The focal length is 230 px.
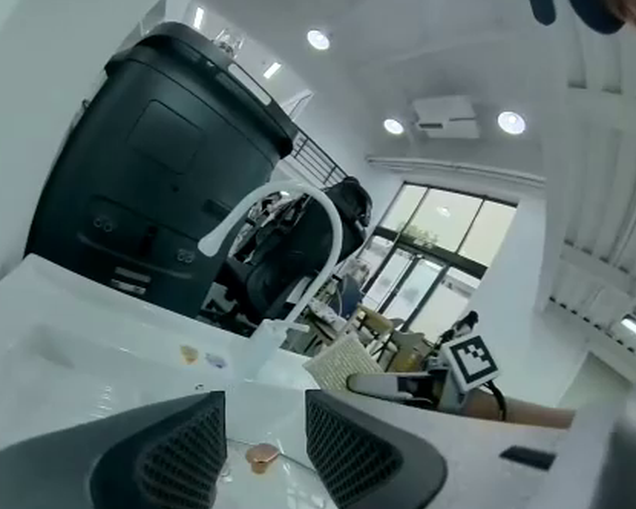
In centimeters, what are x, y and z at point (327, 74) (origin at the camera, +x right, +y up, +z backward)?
(39.9, 447.7, -513.6)

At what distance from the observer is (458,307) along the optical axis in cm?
498.3

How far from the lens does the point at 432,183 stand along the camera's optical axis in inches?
261.15

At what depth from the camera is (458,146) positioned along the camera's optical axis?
17.577 ft

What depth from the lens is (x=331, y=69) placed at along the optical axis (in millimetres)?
5001

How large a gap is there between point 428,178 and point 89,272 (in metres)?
7.708

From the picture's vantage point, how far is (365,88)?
5218mm

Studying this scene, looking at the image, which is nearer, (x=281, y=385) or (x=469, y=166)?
(x=281, y=385)

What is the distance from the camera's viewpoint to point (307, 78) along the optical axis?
5.311 metres

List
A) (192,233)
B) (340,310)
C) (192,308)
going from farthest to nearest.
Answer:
(340,310)
(192,308)
(192,233)

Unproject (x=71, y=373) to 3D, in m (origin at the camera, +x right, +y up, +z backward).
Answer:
(-0.337, -0.162, -0.181)

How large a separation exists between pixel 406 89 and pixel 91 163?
6.162 metres

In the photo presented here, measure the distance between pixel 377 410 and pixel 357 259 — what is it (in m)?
7.264

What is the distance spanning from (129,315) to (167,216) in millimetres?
301

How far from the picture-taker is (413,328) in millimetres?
5357

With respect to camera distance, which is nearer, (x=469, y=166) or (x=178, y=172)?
(x=178, y=172)

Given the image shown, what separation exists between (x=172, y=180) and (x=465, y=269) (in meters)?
6.132

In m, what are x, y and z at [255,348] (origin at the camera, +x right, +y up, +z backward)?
(-0.117, -0.182, -0.409)

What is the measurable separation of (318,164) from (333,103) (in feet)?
5.756

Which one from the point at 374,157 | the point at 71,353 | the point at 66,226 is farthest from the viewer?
the point at 374,157

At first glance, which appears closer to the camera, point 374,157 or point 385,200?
point 374,157

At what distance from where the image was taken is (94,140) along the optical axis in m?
0.340

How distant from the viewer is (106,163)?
0.372 m
